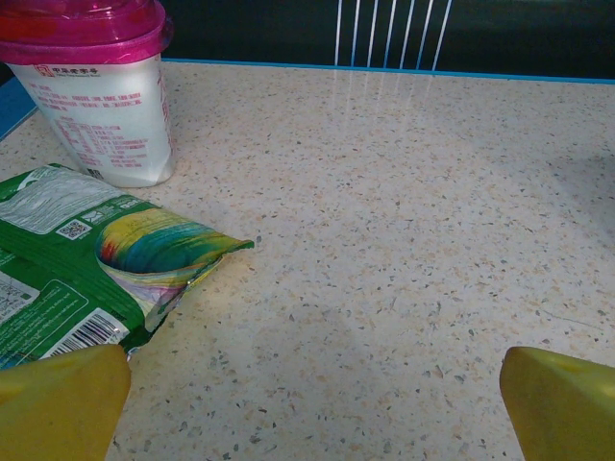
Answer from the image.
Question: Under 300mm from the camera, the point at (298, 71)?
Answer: no

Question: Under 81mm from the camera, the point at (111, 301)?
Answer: no

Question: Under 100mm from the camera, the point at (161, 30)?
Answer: no

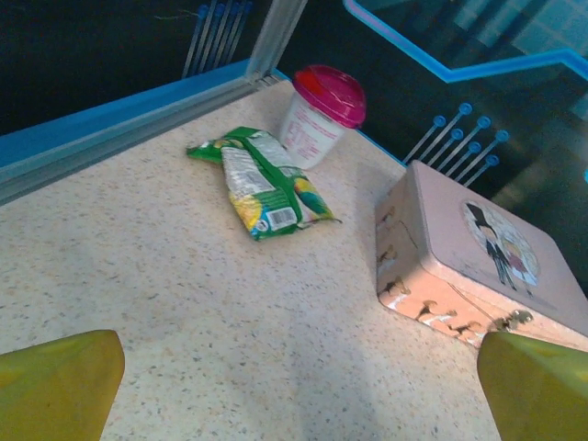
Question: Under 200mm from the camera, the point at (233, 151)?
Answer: no

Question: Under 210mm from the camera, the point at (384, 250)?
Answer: no

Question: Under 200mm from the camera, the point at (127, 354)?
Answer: no

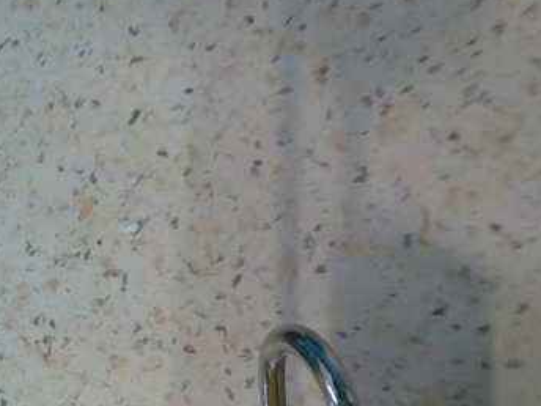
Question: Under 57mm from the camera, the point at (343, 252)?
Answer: no

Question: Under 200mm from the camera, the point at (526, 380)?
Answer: yes

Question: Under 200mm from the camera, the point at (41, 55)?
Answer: yes

